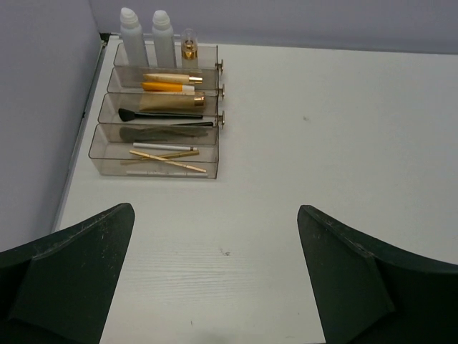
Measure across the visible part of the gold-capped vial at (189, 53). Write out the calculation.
Real size ~ 7.8 cm
Edges: (189, 29), (189, 68)
Size in the image = 68 - 29 = 39 px
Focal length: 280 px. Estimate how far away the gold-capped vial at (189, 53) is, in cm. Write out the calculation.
Depth = focal length * real size / size in the image = 280 * 7.8 / 39 = 56.0 cm
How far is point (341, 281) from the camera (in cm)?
9.4
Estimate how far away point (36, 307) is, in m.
0.073
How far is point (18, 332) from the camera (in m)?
0.071
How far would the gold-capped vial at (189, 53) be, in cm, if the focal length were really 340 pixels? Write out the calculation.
Depth = focal length * real size / size in the image = 340 * 7.8 / 39 = 68.0 cm
